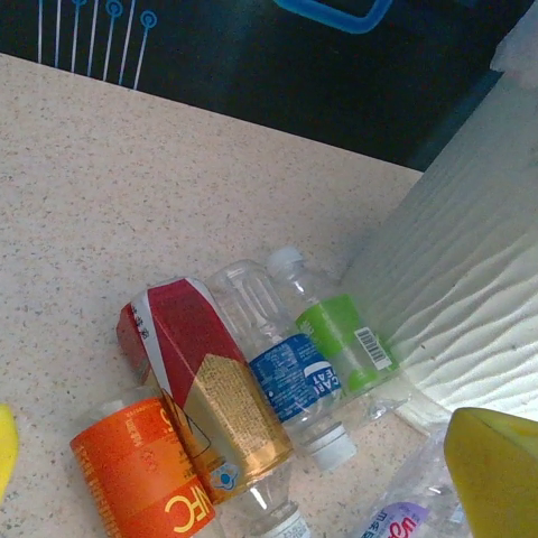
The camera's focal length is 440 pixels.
To place the bottle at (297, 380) at the orange label, which direction across the image would it travel, left or right?
1: left
2: right
Answer:
1
Considering only up and down in the image, which one takes the gripper away from the orange label?
1: up
2: down
Answer:
1
Relative to the bottle, is the orange label up or down in the image?
1: up
2: down
Answer:
2
